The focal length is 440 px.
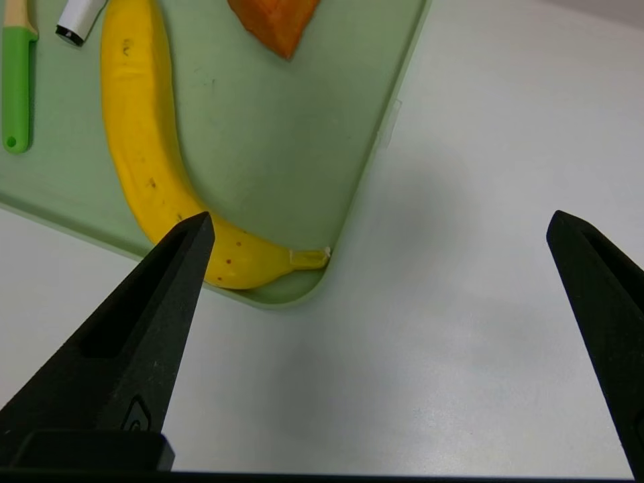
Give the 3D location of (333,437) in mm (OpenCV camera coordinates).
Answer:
(6, 108, 239)

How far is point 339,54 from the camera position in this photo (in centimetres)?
25.9

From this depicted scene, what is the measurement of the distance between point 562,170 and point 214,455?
0.254 metres

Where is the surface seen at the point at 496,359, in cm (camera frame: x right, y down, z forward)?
(9.6, 6.5, 23.3)

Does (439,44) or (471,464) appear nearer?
(471,464)

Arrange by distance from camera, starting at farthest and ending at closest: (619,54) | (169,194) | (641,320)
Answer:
(619,54) > (169,194) > (641,320)

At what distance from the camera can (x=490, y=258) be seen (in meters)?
0.239

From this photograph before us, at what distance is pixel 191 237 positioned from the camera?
10.6cm

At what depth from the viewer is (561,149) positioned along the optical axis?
0.241 m

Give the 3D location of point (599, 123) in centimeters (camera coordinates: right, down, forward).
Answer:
(15.8, -6.8, 24.0)

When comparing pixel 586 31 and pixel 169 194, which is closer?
pixel 169 194

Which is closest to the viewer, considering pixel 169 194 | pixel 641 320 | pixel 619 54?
pixel 641 320

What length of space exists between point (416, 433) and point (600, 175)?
6.96 inches

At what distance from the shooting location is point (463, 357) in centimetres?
23.5

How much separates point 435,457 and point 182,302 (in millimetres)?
192

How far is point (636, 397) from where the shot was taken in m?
0.077

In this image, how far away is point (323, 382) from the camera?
242mm

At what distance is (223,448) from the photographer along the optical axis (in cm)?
24.5

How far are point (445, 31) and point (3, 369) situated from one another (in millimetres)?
330

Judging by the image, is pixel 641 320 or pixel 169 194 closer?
pixel 641 320

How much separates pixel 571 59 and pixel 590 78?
0.016 meters

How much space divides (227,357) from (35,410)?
0.191 m

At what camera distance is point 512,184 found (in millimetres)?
242
